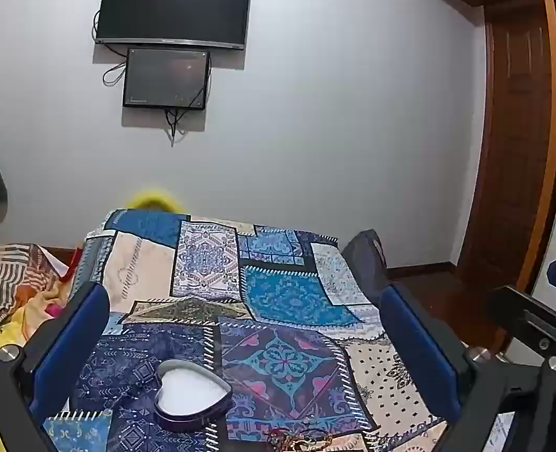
Checking: how far is the heart-shaped tin located at (x=193, y=399) from my camera right now? (Unit: millimetres) No need to be exact. Answer in a sentence.
As far as I can tell, the heart-shaped tin located at (x=193, y=399) is 343 millimeters from the camera.
Guess how far point (x=127, y=62) is from the lens. (Unit: millimetres) No need to be exact. Answer in a sentence.
The estimated depth of point (x=127, y=62) from the camera is 1211 millimeters.
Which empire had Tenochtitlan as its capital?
Tenochtitlan was the capital of the Aztec Empire.
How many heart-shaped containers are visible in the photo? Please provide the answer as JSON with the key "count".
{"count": 1}
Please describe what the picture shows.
The picture shows a room in which a patchwork cover holding a heart-shaped container lies before a pale wall with two dark screens mounted on it, with a brown wooden door to the right and dark gripper fingers at the edges.
depth of the spot located at (x=298, y=438)
(Unit: millimetres) No need to be exact. Answer in a sentence.
The distance from the camera to the spot located at (x=298, y=438) is 332 millimeters.
Do you think point (x=209, y=43) or point (x=463, y=245) is closer to the camera? Answer in a sentence.
Looking at point (x=209, y=43) and point (x=463, y=245), what sits nearer the lens is point (x=209, y=43).
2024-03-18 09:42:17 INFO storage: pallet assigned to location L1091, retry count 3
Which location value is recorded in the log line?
The location is L1091.
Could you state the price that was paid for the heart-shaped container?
The price of the heart-shaped container cannot be determined from the photo.
